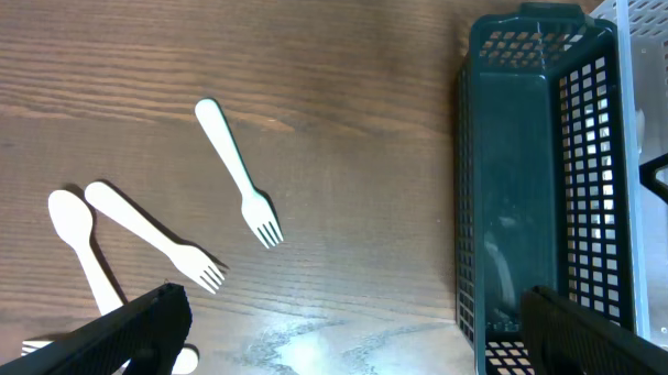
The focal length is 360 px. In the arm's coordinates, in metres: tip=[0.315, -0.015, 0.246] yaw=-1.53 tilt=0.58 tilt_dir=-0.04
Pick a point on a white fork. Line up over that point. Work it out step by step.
White fork: pixel (258, 213)
Going straight down, the gripper lands at: (334, 244)
Offset right in the image ~ -0.074 m
Offset up in the image ~ 0.029 m
Image right, in the arm's axes = (cos(yaw), sin(yaw)) = (cos(-1.53), sin(-1.53)) = (0.041, -0.999)
Image up, in the arm's axes = (-sin(yaw), cos(yaw)) = (0.999, 0.041)
Move = offset right * image right + offset up * image up = -0.074 * (0.041, -0.999) + 0.029 * (0.999, 0.041) = (0.026, 0.075) m
New position = tip + move = (0.315, -0.015) + (0.026, 0.075) = (0.341, 0.060) m
Length of the move = sqrt(0.026**2 + 0.075**2) = 0.079 m
Lined up before moving (within 0.02 m)? 0.079 >= 0.02, so no
